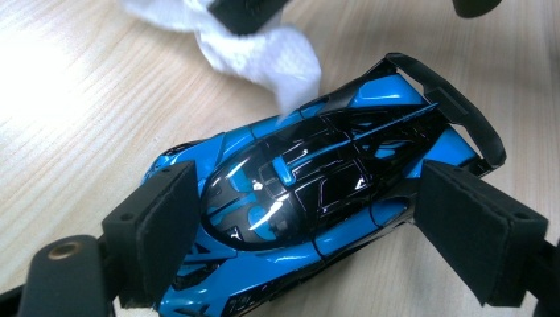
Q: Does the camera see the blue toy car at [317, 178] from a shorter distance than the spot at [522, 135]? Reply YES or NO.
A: YES
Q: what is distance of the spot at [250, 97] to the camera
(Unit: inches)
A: 6.3in
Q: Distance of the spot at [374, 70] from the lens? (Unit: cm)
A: 13.6cm
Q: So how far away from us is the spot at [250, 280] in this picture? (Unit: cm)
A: 9.1cm
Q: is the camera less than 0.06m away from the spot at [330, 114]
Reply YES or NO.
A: NO
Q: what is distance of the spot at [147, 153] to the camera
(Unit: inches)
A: 5.5in
